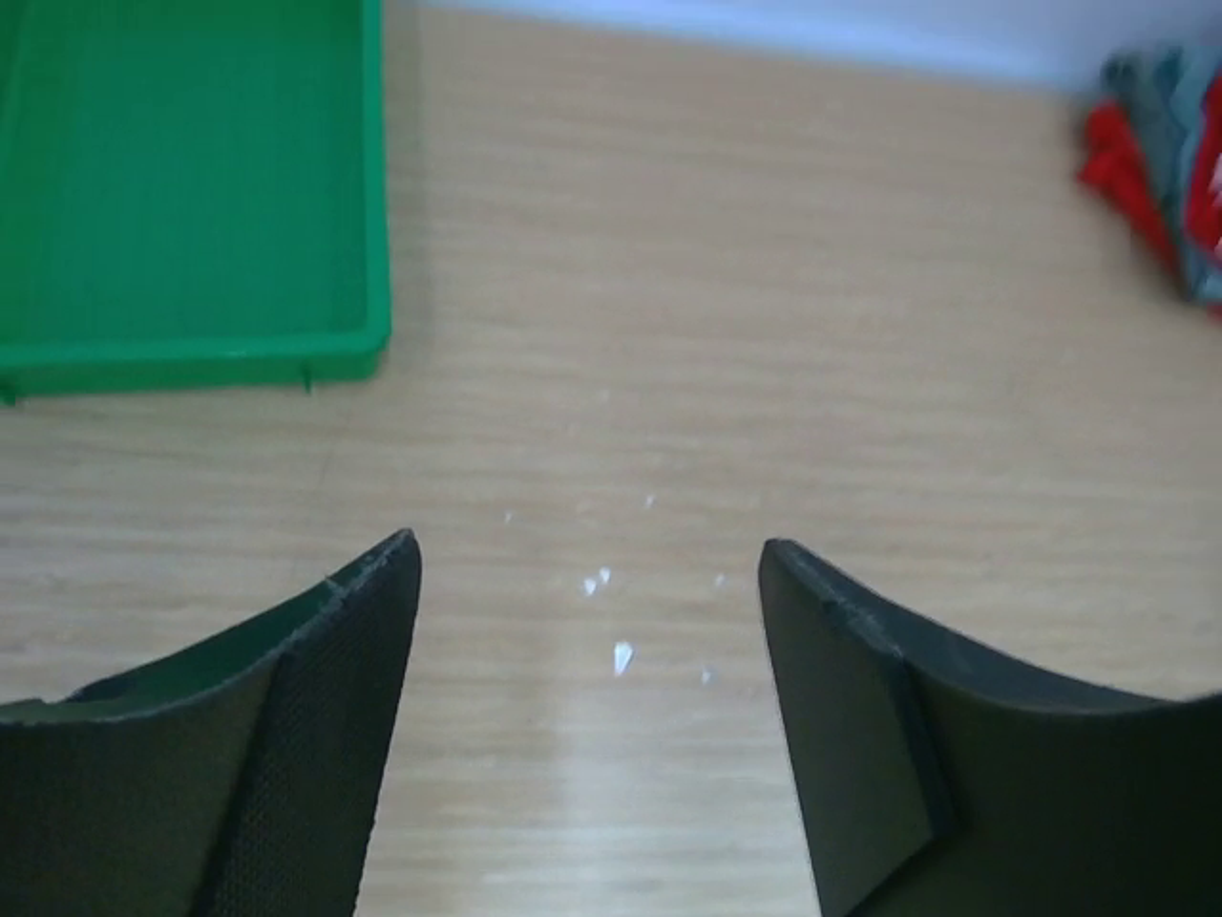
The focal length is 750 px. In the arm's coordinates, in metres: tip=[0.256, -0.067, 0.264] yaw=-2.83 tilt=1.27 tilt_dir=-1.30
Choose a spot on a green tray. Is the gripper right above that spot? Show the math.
Green tray: at (193, 170)
Spot straight below the gripper: (534, 688)
Error right in the image ≈ -0.221 m
Error up in the image ≈ 0.303 m
Image right, in the arm's axes = (cos(yaw), sin(yaw)) = (cos(-2.83), sin(-2.83)) = (-0.952, -0.307)
Image up, in the arm's axes = (-sin(yaw), cos(yaw)) = (0.307, -0.952)
Move = error right × image right + error up × image up = -0.221 × (-0.952, -0.307) + 0.303 × (0.307, -0.952) = (0.303, -0.221) m
New position = tip + move = (0.256, -0.067) + (0.303, -0.221) = (0.559, -0.288) m
Distance to move = √(0.303² + (-0.221)²) = 0.375 m
Lined up (within 0.02 m)? 0.375 ≥ 0.02, so no
